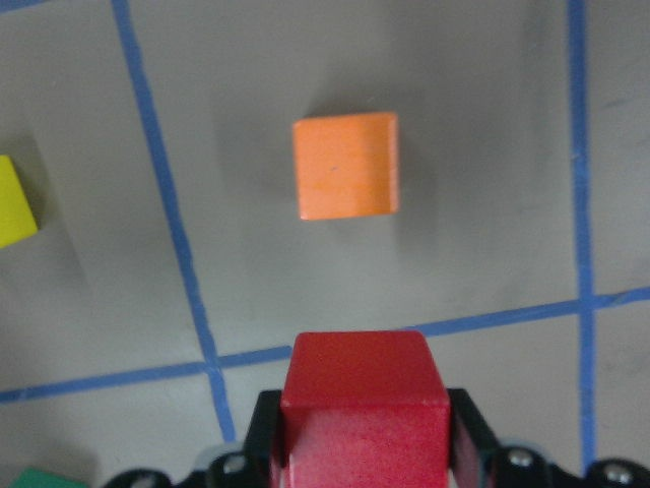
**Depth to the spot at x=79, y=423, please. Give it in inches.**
13.1

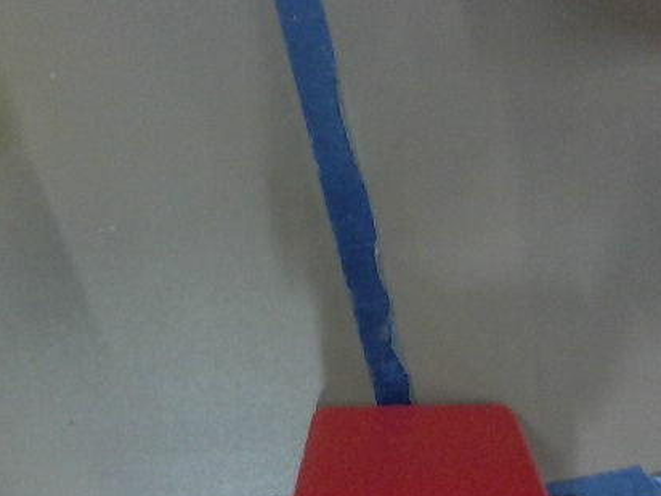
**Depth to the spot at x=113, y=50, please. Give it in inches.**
6.6

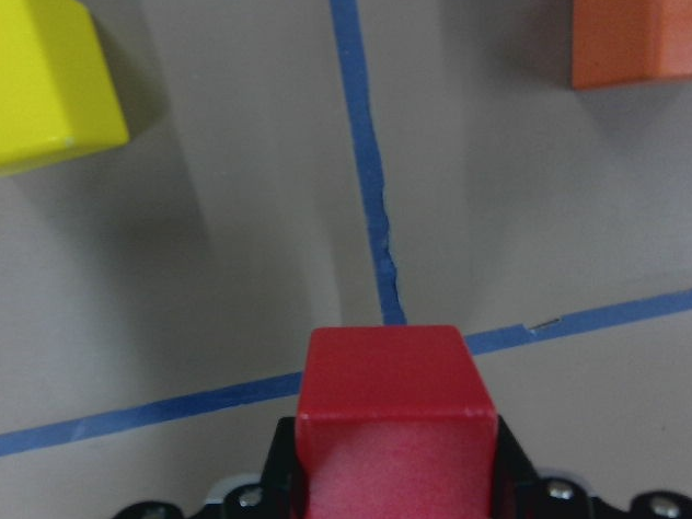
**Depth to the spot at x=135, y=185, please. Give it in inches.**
7.7

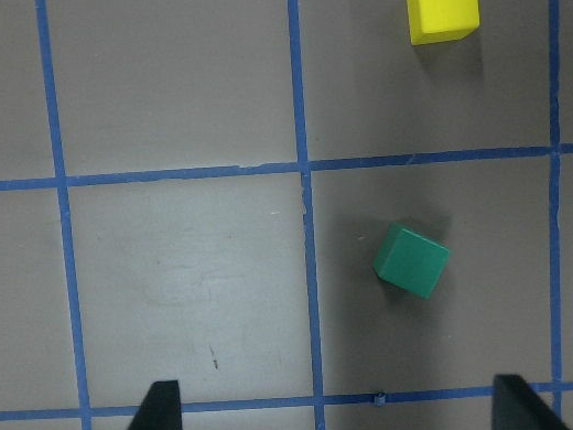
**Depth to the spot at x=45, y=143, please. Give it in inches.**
19.6

